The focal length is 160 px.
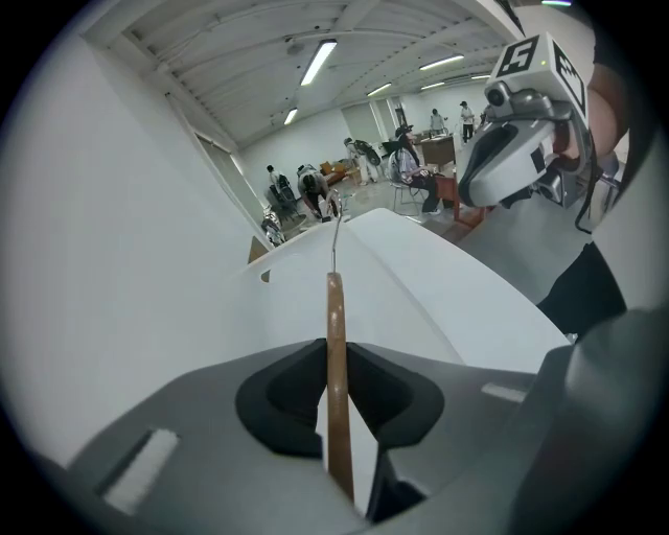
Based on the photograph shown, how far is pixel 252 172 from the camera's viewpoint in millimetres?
4646

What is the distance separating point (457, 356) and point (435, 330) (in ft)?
0.229

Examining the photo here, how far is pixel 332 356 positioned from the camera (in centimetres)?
9.8

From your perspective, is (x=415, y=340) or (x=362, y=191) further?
(x=362, y=191)

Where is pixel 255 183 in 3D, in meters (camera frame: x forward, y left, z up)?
(4.846, 2.848, 2.868)

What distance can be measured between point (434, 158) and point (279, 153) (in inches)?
194.37

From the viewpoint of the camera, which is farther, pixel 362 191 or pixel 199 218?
pixel 362 191

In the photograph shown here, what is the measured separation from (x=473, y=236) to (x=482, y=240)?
0.383 ft

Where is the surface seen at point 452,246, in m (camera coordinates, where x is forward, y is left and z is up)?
(0.402, -0.342, 0.054)

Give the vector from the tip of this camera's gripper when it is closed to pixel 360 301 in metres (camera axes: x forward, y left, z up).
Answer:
(0.302, -0.056, -0.047)

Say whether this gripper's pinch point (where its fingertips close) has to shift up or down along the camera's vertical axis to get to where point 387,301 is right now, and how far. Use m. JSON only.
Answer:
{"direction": "down", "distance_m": 0.041}

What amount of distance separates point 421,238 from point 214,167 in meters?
1.873

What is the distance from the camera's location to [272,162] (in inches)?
188.33

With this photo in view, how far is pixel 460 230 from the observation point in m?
1.546

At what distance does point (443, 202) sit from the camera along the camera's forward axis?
1959 millimetres

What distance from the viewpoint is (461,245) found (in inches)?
52.69

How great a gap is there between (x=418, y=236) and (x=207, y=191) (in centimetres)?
137.5

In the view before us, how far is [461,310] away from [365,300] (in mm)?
234

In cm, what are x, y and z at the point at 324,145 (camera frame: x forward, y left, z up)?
(524.3, 44.9, 460.9)

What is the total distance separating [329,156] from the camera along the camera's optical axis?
18.093ft

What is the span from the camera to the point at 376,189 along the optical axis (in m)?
4.193

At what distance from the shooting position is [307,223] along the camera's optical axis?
2919 mm

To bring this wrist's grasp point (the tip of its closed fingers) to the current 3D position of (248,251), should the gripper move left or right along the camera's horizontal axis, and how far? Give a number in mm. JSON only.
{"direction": "left", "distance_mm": 688}

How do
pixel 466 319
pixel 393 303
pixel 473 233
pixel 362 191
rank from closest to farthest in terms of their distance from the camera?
pixel 466 319
pixel 393 303
pixel 473 233
pixel 362 191

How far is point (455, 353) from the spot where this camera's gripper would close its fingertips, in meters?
0.281

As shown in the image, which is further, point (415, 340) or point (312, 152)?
point (312, 152)

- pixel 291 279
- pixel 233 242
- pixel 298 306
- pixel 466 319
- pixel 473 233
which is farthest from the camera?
pixel 473 233
